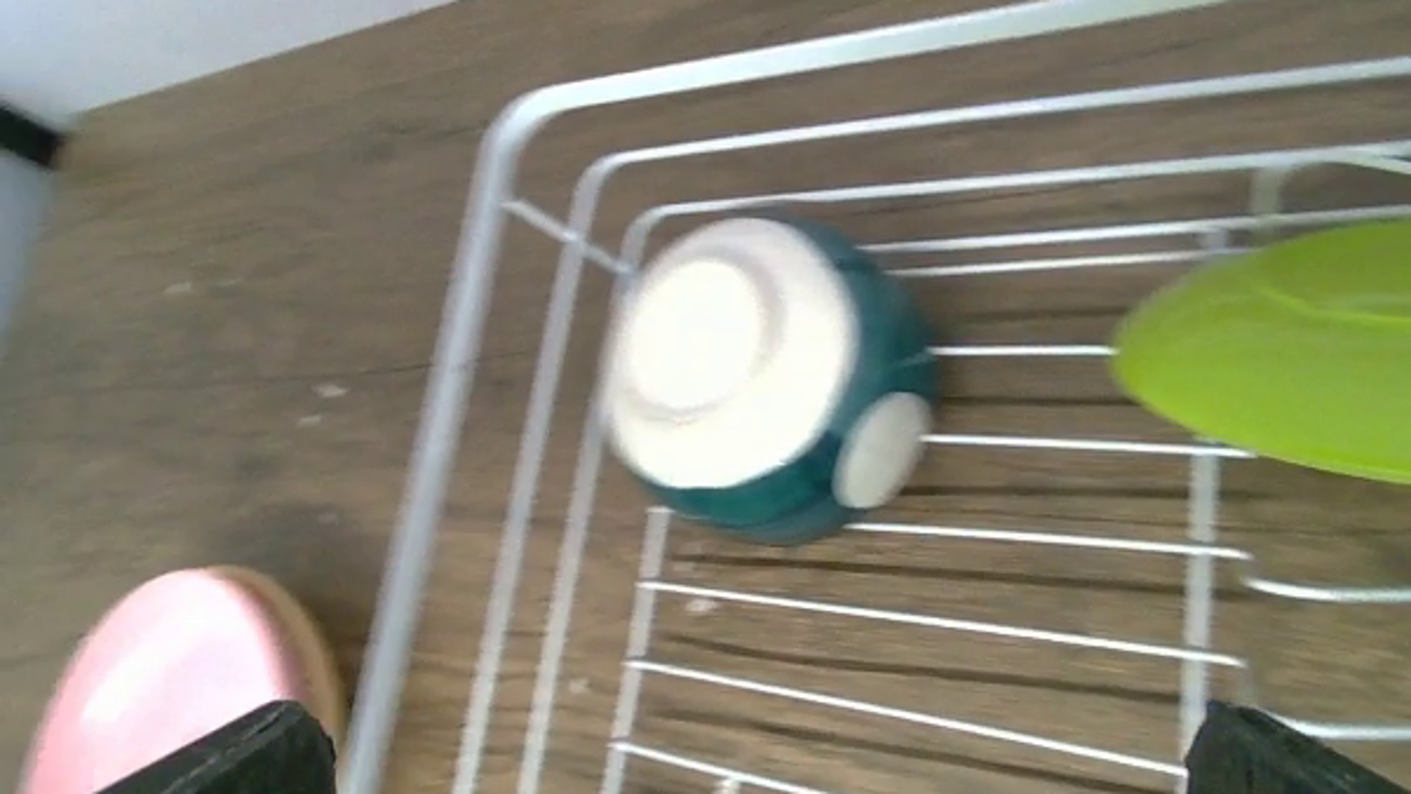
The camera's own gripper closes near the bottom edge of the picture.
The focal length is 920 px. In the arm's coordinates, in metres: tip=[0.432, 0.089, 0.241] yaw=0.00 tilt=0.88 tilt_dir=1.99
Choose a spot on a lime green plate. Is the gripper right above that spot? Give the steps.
Lime green plate: pixel (1332, 348)
Going straight down, the gripper lands at: (1084, 760)
Gap right in the picture ≈ 0.073 m
Gap up in the picture ≈ 0.077 m
Picture right, in the arm's axes = (cos(yaw), sin(yaw)) = (cos(0.00), sin(0.00)) = (1.000, 0.000)
Picture up, in the arm's axes = (-sin(yaw), cos(yaw)) = (0.000, 1.000)
Move = gap right × picture right + gap up × picture up = 0.073 × (1.000, 0.000) + 0.077 × (0.000, 1.000) = (0.073, 0.077) m
Goal = tip + move = (0.432, 0.089) + (0.073, 0.077) = (0.505, 0.166) m
Length of the move = √(0.073² + 0.077²) = 0.106 m
Lined up (within 0.02 m)? 0.106 ≥ 0.02, so no
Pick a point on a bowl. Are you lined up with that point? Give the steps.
Bowl: pixel (768, 360)
Going straight down, the gripper lands at: (1084, 760)
Gap right in the picture ≈ -0.065 m
Gap up in the picture ≈ 0.112 m
Picture right, in the arm's axes = (cos(yaw), sin(yaw)) = (cos(0.00), sin(0.00)) = (1.000, 0.000)
Picture up, in the arm's axes = (-sin(yaw), cos(yaw)) = (0.000, 1.000)
Move = gap right × picture right + gap up × picture up = -0.065 × (1.000, 0.000) + 0.112 × (0.000, 1.000) = (-0.065, 0.112) m
Goal = tip + move = (0.432, 0.089) + (-0.065, 0.112) = (0.367, 0.201) m
Length of the move = √((-0.065)² + 0.112²) = 0.129 m
Lined up (within 0.02 m)? 0.129 ≥ 0.02, so no
